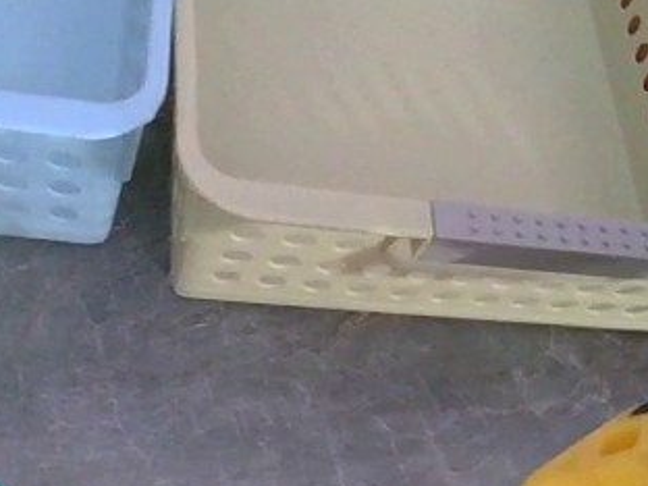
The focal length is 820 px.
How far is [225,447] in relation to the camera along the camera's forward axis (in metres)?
0.25

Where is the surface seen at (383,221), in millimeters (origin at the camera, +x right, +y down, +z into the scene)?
(14, -5, 207)

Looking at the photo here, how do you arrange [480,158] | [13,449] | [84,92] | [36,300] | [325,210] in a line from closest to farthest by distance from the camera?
[325,210] → [13,449] → [36,300] → [84,92] → [480,158]

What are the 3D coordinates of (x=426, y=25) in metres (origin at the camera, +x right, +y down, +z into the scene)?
(0.043, -0.091, 0.361)

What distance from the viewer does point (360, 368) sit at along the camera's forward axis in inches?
10.96

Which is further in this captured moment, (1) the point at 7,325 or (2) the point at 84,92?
(2) the point at 84,92

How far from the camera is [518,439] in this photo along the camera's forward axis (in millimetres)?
285

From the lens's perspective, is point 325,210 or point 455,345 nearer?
point 325,210

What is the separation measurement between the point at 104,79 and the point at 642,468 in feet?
0.71

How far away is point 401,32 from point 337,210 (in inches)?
6.82

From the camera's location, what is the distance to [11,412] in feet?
0.77

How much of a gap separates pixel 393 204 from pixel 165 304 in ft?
0.31

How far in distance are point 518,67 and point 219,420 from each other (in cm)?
20.7

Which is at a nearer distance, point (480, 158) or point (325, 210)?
point (325, 210)

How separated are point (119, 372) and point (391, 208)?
104mm

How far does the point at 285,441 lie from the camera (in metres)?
0.26

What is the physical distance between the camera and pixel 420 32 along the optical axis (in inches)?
14.11

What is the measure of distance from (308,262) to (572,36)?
206mm

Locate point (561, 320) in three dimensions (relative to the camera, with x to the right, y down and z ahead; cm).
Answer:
(8.5, 2.9, 30.4)

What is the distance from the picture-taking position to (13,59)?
29.0 cm

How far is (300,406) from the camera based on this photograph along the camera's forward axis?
26.5 centimetres

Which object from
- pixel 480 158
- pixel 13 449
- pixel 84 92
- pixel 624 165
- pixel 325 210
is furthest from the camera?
pixel 624 165

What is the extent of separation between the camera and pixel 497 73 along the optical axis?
360 mm
